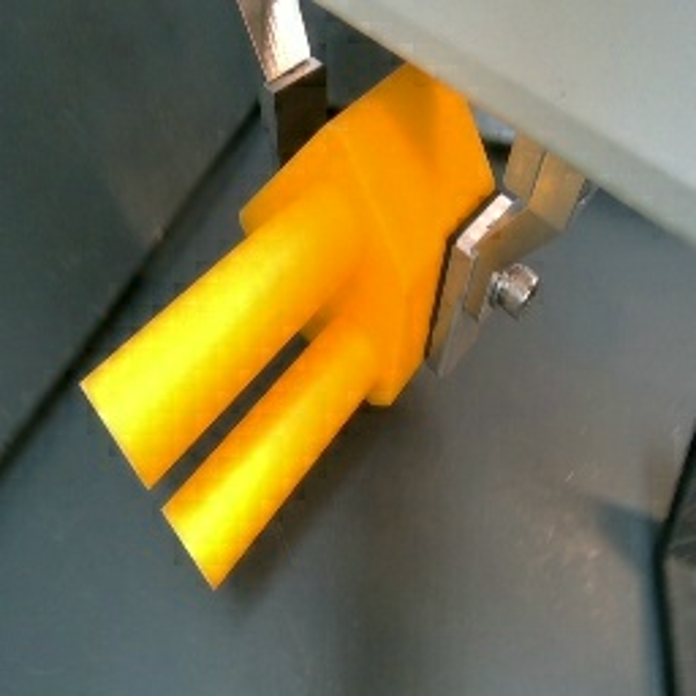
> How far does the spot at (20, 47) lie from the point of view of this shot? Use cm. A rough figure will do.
16 cm or so.
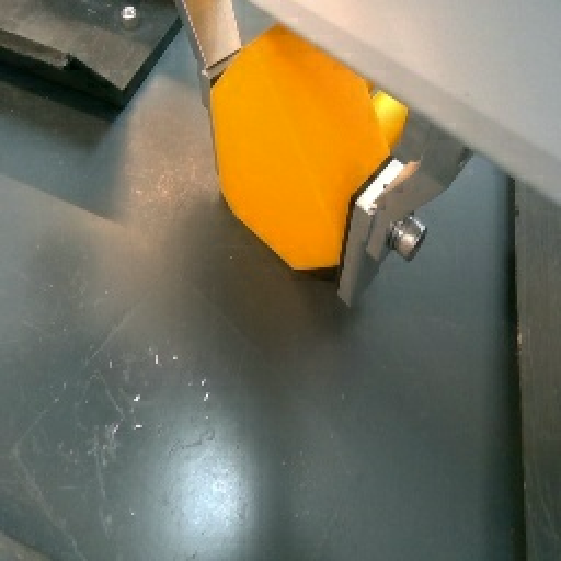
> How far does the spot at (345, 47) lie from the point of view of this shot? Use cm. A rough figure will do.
8 cm or so.
